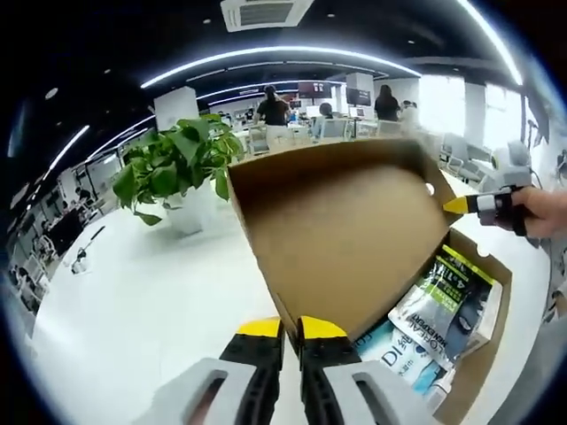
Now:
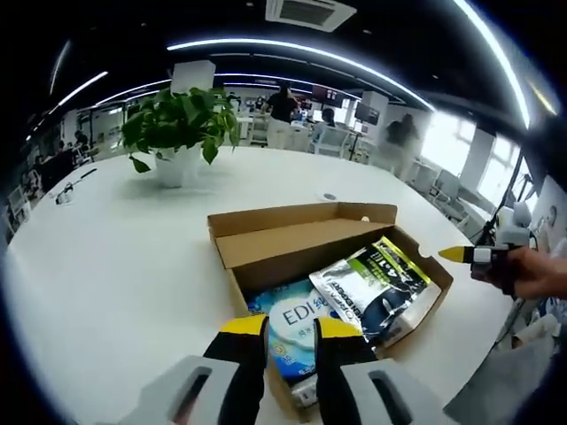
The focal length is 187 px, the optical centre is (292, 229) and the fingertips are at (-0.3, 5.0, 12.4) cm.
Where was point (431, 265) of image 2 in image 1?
[491, 262]
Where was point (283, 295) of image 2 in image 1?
[368, 346]
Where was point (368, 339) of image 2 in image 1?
[452, 362]
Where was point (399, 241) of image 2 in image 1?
[458, 245]
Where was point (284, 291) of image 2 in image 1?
[368, 342]
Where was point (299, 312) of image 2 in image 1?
[387, 359]
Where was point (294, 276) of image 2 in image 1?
[375, 323]
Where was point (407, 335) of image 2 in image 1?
[483, 346]
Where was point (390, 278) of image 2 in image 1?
[460, 291]
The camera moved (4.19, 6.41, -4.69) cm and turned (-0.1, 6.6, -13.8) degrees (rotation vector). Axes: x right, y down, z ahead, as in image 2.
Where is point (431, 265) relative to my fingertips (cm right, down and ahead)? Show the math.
Same point in image 1: (491, 262)
Lens distortion: too large to triangulate
Estimated depth ≈ 24.1 cm
Right of the camera ≈ 23.0 cm
Down from the camera ≈ 5.8 cm
From the fingertips = (right, down, depth) - fingertips = (23.0, 5.8, 24.1) - (-0.3, 5.0, 12.4) = (23.3, 0.8, 11.7) cm
Between the fingers? no
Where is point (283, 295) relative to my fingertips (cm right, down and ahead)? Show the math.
Same point in image 1: (368, 346)
Lens distortion: too large to triangulate
Estimated depth ≈ 22.1 cm
Right of the camera ≈ -1.0 cm
Down from the camera ≈ 8.1 cm
From the fingertips = (right, down, depth) - fingertips = (-1.0, 8.1, 22.1) - (-0.3, 5.0, 12.4) = (-0.7, 3.1, 9.7) cm
Between the fingers? no
